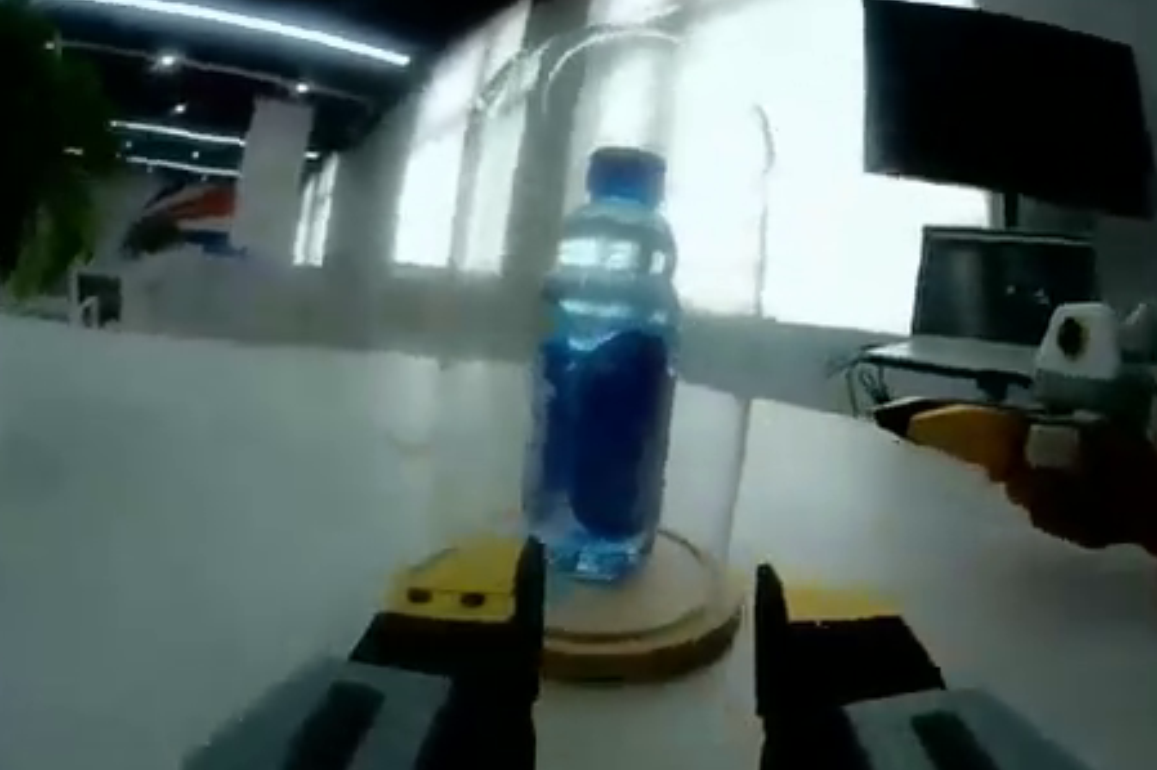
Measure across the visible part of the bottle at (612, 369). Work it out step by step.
Actual size ≈ 6.5 cm
Edges: (537, 362), (676, 375)
Apparent size = sqrt((676 - 537)^2 + (375 - 362)^2) = 140 px
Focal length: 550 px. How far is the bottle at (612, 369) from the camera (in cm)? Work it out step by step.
Depth = focal length * actual size / apparent size = 550 * 6.5 / 140 = 25.5 cm
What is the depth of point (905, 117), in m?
0.890
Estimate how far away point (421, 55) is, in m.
3.716
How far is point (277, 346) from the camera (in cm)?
85.6
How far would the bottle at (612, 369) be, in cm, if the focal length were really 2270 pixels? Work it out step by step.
Depth = focal length * actual size / apparent size = 2270 * 6.5 / 140 = 105.4 cm
